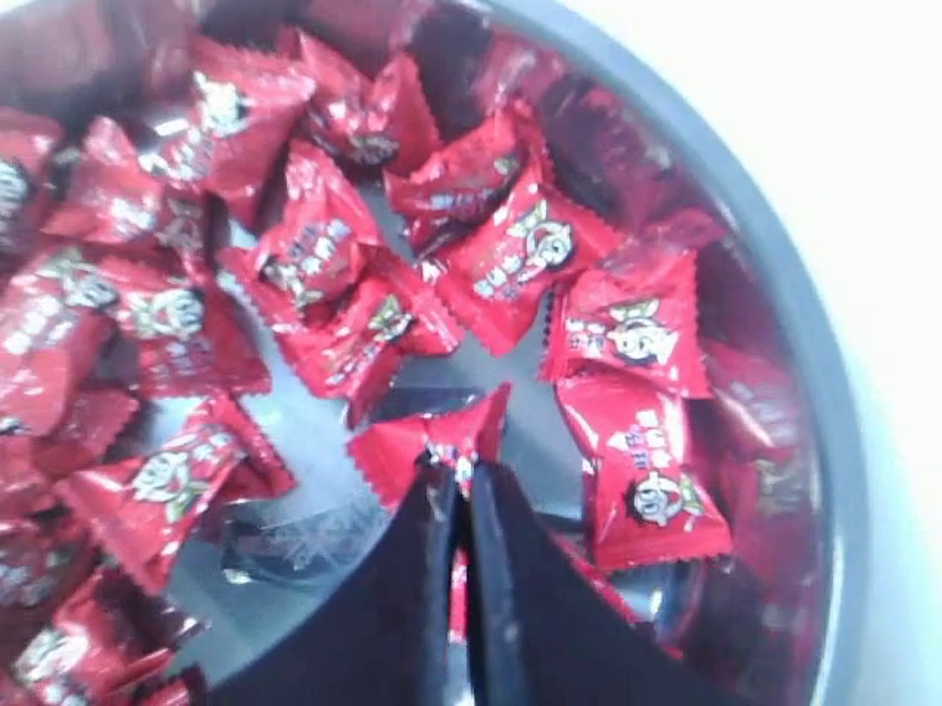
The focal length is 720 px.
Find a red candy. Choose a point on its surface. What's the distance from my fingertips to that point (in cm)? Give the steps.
Where the fingertips would meet: pixel (465, 514), depth ≈ 12.0 cm
Red candy: pixel (495, 275), depth ≈ 16.2 cm
Forward = object depth - fingertip depth = 16.2 - 12.0 = 4.2 cm
Right of the fingertips ≈ 0.6 cm
Down from the fingertips ≈ -4.2 cm
Distance = √(forward² + right² + down²) = √(4.2² + 0.6² + (-4.2)²) = 6.0 cm
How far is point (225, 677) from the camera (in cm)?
16.7
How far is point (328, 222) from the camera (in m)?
0.16
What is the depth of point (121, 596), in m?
0.17
